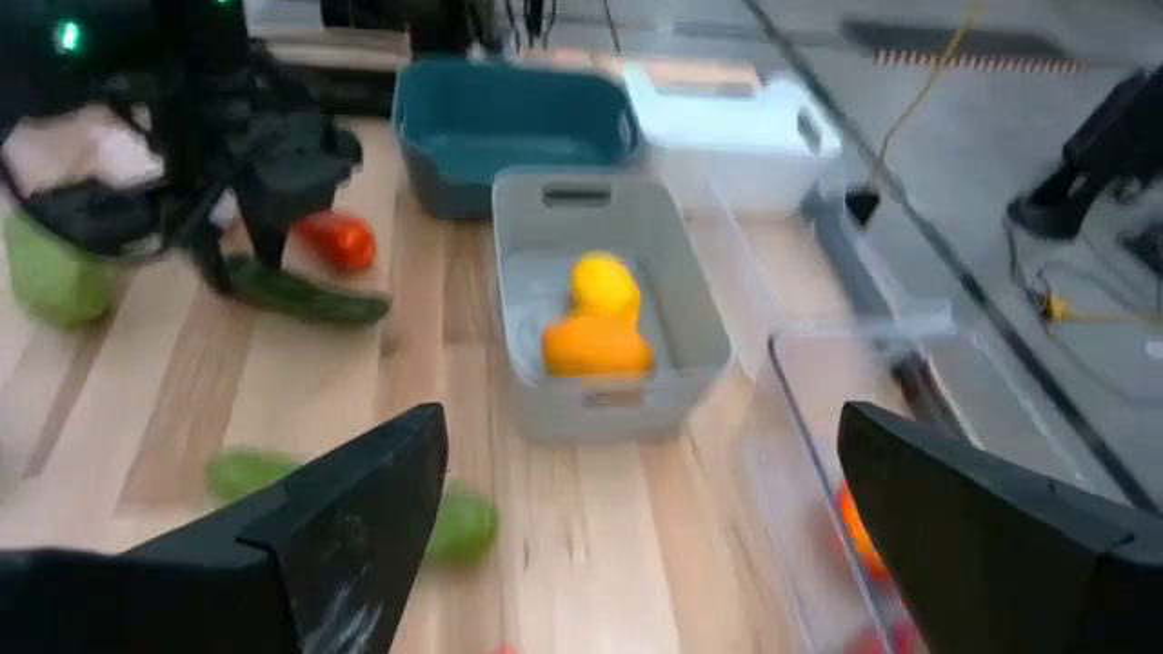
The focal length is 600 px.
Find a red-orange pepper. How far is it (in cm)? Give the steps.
Location: (337, 233)
Edges: (321, 256), (357, 218)
Size in pixels = sqrt((357 - 321)^2 + (256 - 218)^2) = 52 px
Physical size ≈ 4.0 cm
Depth = focal length * physical size / size in pixels = 600 * 4.0 / 52 = 46.2 cm
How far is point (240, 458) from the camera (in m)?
0.325
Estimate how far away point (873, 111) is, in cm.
280.3
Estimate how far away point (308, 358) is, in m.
0.408
